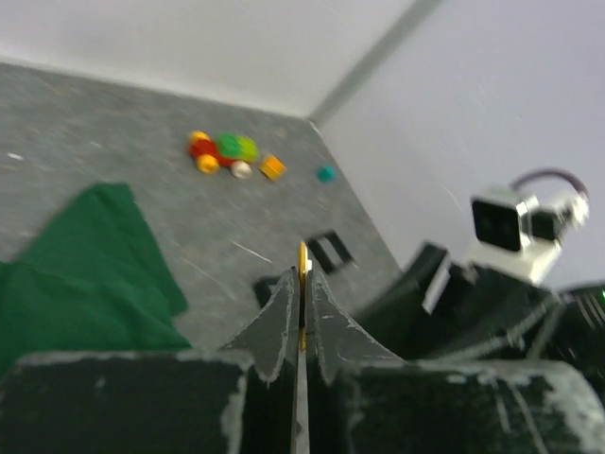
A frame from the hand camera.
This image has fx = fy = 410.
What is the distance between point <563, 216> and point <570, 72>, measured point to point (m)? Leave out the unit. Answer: 0.538
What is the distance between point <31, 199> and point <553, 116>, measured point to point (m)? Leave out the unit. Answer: 0.780
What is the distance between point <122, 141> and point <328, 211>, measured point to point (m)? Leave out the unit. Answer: 0.392
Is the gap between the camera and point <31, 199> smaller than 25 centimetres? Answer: no
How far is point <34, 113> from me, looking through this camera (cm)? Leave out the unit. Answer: 49.6
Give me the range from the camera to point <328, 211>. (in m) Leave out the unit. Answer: 0.802
